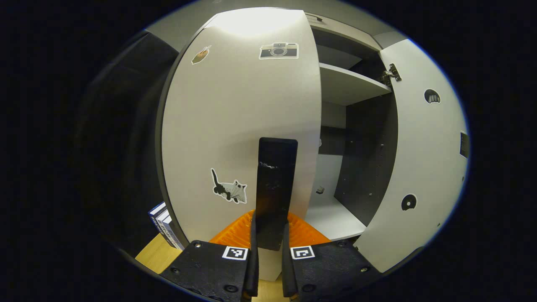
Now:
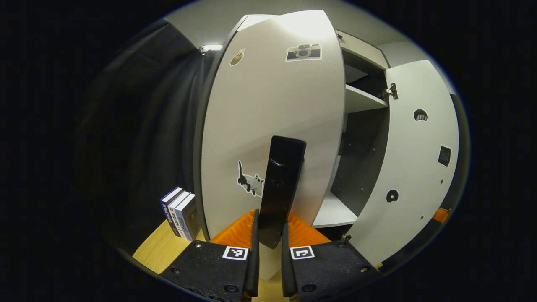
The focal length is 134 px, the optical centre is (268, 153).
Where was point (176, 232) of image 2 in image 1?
[170, 243]
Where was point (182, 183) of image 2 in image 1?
hidden
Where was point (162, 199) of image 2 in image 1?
[150, 212]
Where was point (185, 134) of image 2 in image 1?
hidden
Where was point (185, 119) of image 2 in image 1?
hidden
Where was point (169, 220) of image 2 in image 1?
[161, 232]
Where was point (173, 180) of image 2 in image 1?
hidden
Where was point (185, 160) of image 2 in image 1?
hidden
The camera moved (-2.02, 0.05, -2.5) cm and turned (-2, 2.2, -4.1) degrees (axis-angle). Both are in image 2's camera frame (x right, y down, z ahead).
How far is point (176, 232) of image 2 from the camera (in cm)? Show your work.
Match in image 1: (170, 243)
Lens distortion: too large to triangulate
Depth by eye ≈ 14.3 cm
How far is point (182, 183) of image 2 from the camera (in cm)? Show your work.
Match in image 1: hidden, so can't triangulate
Depth by eye ≈ 27.0 cm
